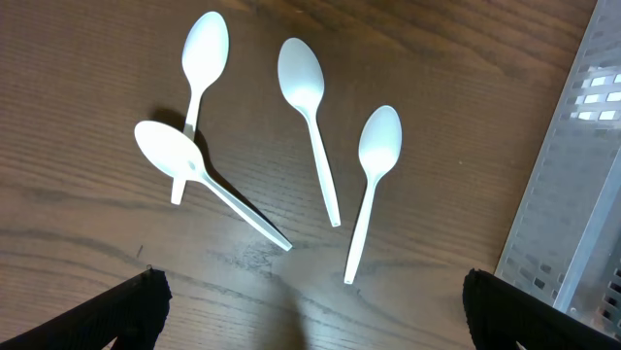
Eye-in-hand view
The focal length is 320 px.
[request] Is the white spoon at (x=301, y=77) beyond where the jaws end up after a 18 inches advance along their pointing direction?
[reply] no
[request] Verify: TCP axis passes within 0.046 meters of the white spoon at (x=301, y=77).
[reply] yes
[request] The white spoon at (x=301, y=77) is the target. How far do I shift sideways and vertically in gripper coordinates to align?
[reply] left by 0.4 inches, up by 1.2 inches
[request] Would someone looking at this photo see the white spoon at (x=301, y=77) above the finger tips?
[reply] yes
